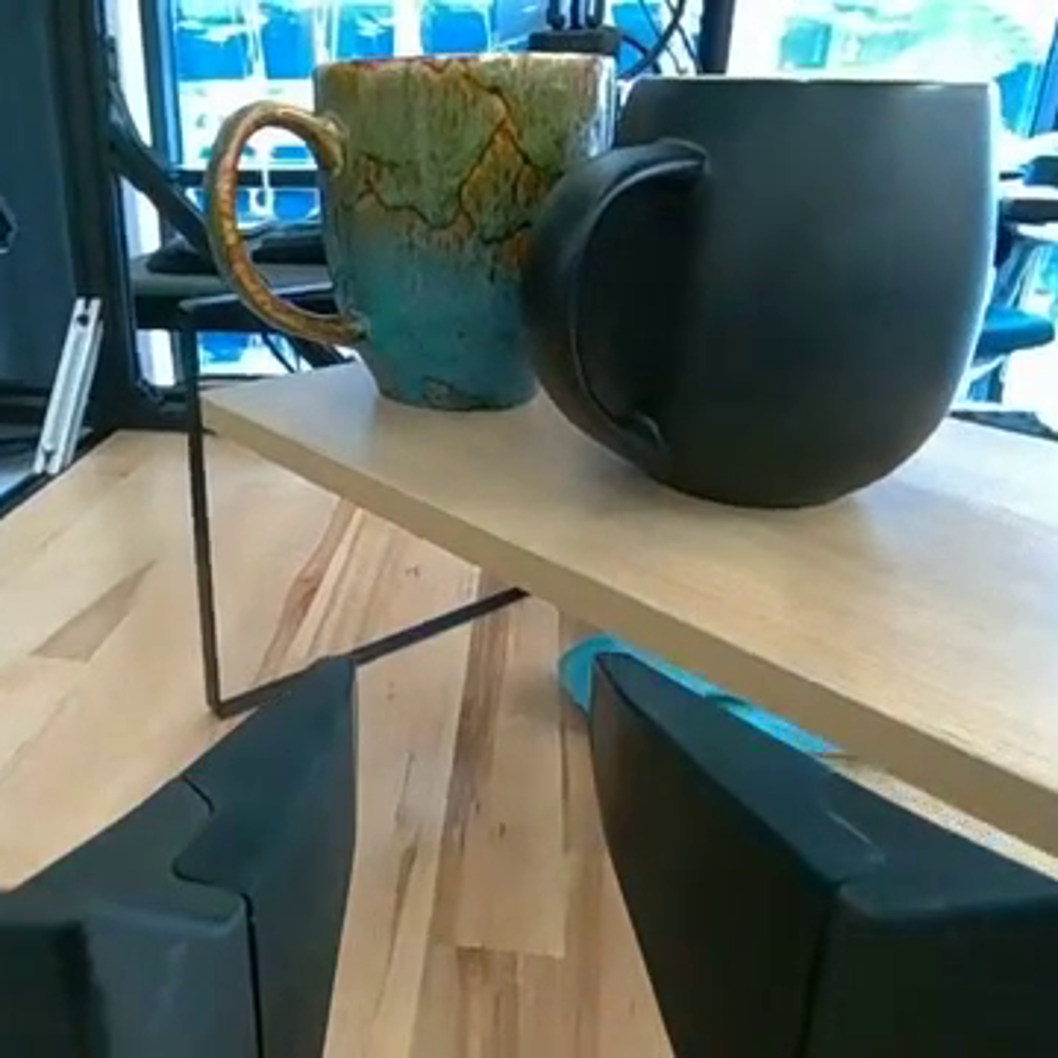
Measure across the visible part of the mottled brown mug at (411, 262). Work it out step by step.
Physical span ≈ 11.0 cm
Endpoints: (411, 60), (411, 404)
Apparent span = 404 - 60 = 344 px
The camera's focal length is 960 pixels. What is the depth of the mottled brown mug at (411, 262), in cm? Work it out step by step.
Depth = focal length * physical span / apparent span = 960 * 11.0 / 344 = 30.7 cm
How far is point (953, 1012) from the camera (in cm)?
4.8
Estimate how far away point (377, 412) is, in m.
0.338
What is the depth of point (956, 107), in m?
0.213
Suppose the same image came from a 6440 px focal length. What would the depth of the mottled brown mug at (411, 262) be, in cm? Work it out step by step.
Depth = focal length * physical span / apparent span = 6440 * 11.0 / 344 = 205.9 cm
